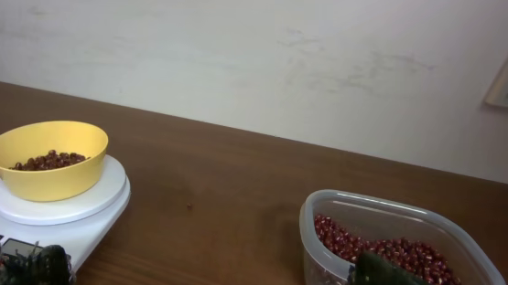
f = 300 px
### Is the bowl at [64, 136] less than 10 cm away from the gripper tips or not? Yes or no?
No

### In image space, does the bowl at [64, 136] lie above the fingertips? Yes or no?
Yes

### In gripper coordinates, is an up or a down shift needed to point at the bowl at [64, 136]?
Down

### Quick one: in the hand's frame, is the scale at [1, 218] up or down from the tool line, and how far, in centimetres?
Down by 11.3 cm

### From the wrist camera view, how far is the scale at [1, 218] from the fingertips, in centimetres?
Roughly 30.0 cm

